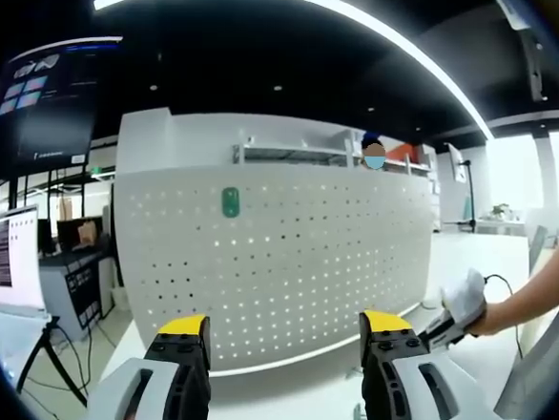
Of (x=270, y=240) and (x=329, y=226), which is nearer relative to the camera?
(x=270, y=240)

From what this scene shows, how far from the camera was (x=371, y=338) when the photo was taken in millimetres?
73

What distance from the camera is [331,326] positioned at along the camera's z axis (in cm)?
34.6

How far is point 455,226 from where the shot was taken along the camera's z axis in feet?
5.178

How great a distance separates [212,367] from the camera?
0.270m

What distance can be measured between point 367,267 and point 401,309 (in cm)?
20.7

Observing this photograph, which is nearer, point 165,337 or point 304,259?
point 165,337

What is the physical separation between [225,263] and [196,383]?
0.241 m

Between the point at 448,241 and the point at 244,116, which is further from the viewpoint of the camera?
the point at 244,116

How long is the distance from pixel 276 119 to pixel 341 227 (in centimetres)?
294.0

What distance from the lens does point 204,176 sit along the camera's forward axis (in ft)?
0.922

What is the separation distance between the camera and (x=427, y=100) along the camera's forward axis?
2346 millimetres

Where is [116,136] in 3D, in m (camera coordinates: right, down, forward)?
(-2.656, -1.243, 2.364)

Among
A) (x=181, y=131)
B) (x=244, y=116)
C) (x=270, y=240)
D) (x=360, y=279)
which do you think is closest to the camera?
(x=270, y=240)

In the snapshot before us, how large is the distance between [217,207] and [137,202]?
127mm

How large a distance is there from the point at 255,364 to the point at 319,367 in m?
0.122

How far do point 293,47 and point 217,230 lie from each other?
223.5 cm

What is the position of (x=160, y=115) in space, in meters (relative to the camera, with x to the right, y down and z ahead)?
(-1.663, -1.358, 2.271)

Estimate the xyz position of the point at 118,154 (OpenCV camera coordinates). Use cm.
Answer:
(-217.5, -79.4, 203.5)

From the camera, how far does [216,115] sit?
103.83 inches

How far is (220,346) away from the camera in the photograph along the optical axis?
27.9 cm

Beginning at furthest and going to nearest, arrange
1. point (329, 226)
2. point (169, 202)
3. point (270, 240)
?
point (329, 226) > point (270, 240) > point (169, 202)

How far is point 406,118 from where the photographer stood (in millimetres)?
2977
